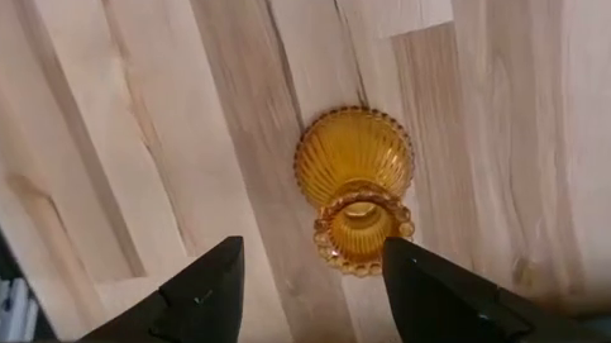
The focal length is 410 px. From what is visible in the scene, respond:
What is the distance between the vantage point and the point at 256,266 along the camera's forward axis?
275mm

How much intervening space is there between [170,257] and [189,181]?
60 mm

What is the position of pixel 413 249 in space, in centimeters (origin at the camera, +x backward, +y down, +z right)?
(-9.7, 1.8, 2.5)

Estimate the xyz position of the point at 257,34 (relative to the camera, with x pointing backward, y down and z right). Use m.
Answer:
(-0.227, -0.075, -0.027)

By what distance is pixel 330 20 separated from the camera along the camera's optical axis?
8.76 inches

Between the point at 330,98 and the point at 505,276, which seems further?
the point at 505,276

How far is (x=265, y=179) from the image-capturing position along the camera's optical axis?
254 mm

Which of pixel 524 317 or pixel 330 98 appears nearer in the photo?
pixel 524 317

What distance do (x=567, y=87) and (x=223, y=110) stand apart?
0.188 meters

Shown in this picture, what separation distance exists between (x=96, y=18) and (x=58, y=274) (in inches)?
7.29

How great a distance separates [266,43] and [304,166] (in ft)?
0.233

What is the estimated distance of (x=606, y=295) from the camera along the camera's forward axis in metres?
0.262

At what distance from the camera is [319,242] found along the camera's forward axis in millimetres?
169

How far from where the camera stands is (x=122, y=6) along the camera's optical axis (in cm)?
22.7

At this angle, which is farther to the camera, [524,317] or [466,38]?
[466,38]

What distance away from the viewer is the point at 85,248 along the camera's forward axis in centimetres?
28.1

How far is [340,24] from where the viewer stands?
22.3 cm
